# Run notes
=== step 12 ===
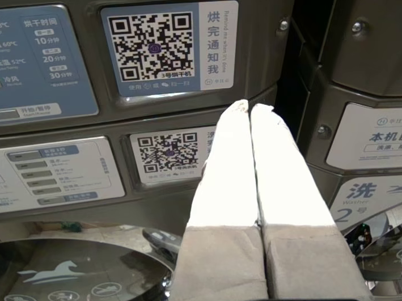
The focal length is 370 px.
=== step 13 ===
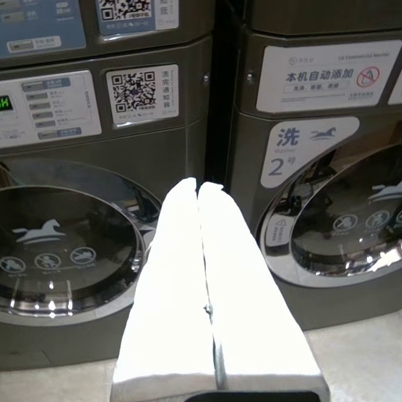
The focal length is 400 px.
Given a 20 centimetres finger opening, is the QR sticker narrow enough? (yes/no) Yes
